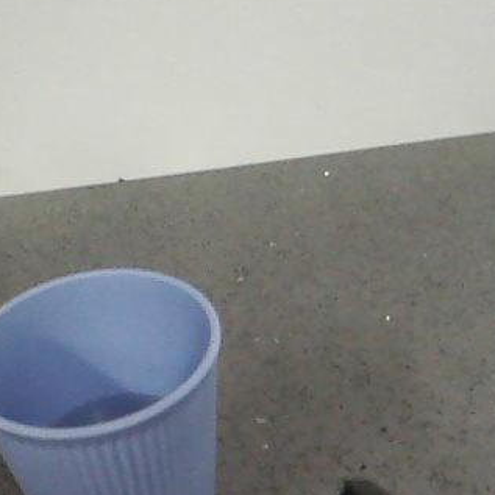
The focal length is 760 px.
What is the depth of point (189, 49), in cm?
50.1
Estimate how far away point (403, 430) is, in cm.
33.2
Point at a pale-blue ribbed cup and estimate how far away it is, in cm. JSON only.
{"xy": [88, 375], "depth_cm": 28.4}
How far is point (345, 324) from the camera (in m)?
0.40
